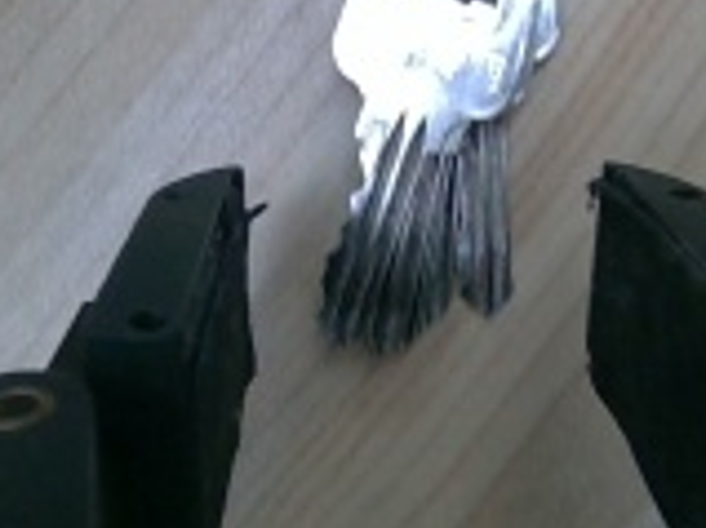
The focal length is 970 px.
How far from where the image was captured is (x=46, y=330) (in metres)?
0.132

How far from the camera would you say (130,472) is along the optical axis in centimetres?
7.6

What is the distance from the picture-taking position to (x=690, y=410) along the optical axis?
0.081 meters

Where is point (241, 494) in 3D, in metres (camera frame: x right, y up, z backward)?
(-0.015, -0.031, -0.133)

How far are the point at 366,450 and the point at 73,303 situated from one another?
0.045m

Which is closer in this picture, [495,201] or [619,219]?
[619,219]

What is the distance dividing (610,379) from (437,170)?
38 millimetres

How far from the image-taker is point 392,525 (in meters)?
0.133

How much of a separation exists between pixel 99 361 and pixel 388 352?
0.202 feet

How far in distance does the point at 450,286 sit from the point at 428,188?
1.4 cm

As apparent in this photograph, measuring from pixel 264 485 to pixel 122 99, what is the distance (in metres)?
0.056

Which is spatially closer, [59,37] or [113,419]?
[113,419]

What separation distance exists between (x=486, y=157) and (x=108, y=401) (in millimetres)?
69

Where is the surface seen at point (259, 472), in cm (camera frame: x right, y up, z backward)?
(-1.3, -2.8, -13.3)

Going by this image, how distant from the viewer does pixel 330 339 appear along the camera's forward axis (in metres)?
0.131

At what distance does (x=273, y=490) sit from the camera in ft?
0.436

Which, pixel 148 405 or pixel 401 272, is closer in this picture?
pixel 148 405

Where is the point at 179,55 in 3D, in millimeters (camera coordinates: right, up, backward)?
(-24, 29, -130)

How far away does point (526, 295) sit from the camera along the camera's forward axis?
0.429 ft

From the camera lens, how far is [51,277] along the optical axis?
5.20 inches

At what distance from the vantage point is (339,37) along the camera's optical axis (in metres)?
0.125
